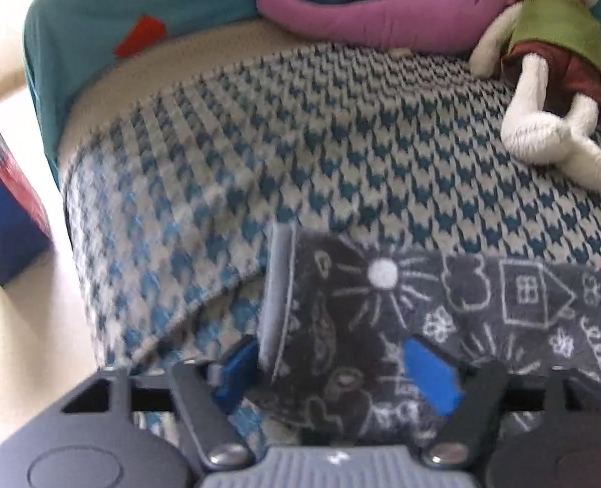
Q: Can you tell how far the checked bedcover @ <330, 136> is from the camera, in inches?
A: Close to 9.7 inches.
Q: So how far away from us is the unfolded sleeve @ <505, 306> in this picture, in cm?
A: The camera is 15.7 centimeters from the unfolded sleeve @ <505, 306>.
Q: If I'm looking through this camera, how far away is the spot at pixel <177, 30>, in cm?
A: It's roughly 32.3 centimeters from the lens.
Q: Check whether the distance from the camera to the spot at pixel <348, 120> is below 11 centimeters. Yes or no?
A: No
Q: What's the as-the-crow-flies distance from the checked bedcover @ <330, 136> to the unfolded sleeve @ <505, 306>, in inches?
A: Around 6.2 inches.
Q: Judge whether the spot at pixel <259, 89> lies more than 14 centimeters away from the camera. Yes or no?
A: Yes
